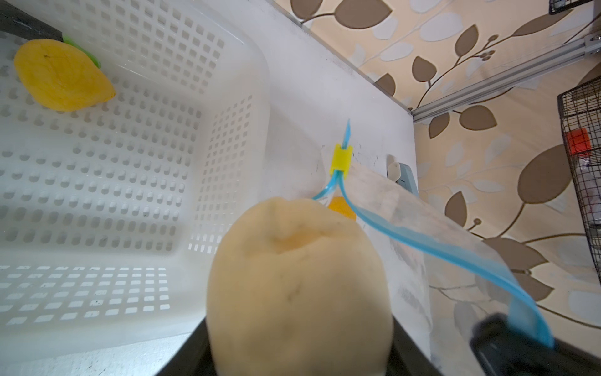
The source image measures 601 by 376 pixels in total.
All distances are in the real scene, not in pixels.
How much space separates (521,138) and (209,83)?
0.751m

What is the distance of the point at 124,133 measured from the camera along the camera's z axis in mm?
228

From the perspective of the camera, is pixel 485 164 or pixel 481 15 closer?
pixel 481 15

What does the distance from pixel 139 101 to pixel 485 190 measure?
79.5cm

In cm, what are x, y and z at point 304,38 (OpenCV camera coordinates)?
(1.0, -29.0, 43.5)

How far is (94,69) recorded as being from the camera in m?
0.192

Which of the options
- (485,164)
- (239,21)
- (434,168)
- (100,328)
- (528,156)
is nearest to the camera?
(100,328)

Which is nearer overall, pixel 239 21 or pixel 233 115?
pixel 233 115

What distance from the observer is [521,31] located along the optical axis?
0.463 metres

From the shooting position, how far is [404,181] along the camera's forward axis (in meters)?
0.529

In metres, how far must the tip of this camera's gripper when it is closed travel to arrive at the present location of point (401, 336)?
0.043

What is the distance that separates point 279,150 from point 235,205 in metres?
0.179

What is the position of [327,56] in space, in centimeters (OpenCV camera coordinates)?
(6.4, -27.8, 47.5)

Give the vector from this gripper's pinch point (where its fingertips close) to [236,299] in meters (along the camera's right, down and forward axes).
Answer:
(-0.016, -0.023, -0.037)

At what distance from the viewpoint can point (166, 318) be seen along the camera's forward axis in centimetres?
15.1

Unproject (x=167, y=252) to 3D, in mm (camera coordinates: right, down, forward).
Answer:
(-149, 68, 236)

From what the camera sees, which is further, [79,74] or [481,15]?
[481,15]

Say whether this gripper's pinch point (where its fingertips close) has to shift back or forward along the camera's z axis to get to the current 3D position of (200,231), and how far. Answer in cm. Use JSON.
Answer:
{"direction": "forward", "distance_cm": 13.5}

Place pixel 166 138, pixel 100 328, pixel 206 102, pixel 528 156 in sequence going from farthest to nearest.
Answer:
pixel 528 156 > pixel 206 102 > pixel 166 138 > pixel 100 328

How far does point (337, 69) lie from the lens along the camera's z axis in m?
0.491

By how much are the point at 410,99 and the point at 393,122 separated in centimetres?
13.8

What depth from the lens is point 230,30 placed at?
21.5 cm

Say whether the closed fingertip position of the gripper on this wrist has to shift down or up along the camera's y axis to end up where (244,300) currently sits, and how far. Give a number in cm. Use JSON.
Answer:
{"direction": "up", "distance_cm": 2.3}

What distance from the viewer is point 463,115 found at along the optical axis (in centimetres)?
66.0

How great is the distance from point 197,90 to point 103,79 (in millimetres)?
90

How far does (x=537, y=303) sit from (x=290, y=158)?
65.5 centimetres

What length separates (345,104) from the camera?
492mm
